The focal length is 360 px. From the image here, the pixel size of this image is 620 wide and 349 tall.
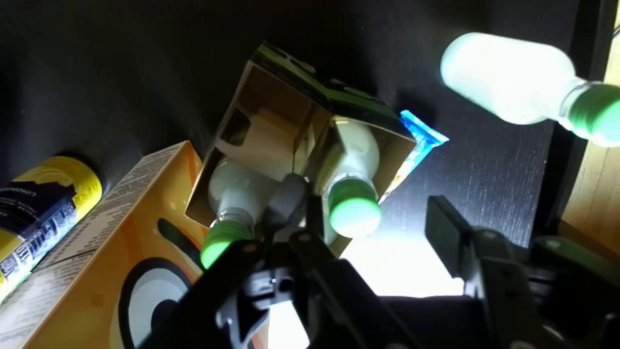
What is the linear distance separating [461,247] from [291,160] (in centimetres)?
13.7

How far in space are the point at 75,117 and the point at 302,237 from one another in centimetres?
29.0

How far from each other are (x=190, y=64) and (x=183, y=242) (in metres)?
0.149

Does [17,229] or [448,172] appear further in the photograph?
[448,172]

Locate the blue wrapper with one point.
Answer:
(421,139)

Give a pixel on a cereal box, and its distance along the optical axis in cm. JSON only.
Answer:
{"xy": [141, 237], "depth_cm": 21.2}

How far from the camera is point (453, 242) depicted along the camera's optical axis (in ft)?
0.449

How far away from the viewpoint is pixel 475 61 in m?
0.249

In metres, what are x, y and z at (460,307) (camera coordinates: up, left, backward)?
(-0.034, -0.039, -0.093)

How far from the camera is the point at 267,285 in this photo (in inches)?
4.52

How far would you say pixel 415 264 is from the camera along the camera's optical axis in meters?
0.403

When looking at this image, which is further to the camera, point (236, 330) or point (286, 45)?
point (286, 45)

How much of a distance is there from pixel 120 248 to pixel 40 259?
0.410 feet

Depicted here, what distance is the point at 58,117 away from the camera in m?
0.314

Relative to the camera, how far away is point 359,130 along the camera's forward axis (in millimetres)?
207

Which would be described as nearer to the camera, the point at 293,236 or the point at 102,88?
the point at 293,236

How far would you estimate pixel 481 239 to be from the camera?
4.79 inches

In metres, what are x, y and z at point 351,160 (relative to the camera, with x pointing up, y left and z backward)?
(0.009, -0.022, -0.195)

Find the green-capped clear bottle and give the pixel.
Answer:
(361,146)

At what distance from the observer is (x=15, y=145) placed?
0.323 m
